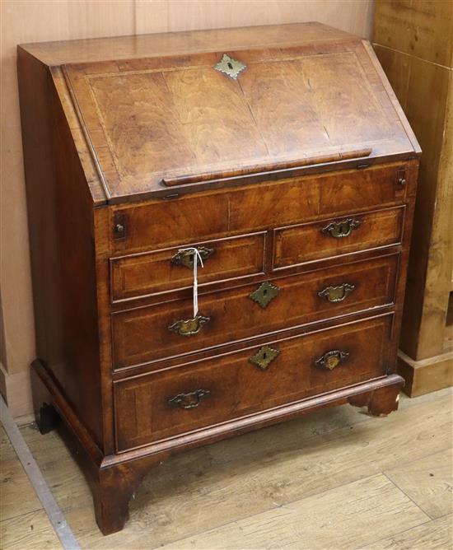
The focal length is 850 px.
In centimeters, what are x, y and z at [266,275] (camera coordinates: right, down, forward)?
(10, 0, 220)

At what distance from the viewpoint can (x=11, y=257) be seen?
8.13 ft

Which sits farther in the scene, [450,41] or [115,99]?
[450,41]

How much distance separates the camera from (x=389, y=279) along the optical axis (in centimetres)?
241

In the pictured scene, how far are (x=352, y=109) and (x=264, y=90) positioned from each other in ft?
0.80

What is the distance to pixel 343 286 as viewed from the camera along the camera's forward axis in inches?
92.1

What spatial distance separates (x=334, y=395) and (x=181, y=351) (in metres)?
0.54

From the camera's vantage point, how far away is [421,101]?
2521mm

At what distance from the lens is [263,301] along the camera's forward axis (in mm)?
2227

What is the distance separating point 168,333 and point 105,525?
0.55 metres

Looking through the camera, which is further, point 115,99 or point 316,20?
point 316,20

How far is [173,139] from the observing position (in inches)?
79.4

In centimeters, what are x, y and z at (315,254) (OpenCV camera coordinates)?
(24, -6, 225)

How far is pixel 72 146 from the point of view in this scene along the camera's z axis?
1.94 metres

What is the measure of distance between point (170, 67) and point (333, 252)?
2.12ft

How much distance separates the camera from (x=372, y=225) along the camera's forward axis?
2.29 m

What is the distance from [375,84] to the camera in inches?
89.9

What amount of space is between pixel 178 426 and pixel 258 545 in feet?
1.22

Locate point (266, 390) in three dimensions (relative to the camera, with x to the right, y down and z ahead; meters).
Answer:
(0.11, 0.32, 2.37)

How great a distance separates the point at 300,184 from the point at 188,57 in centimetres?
42
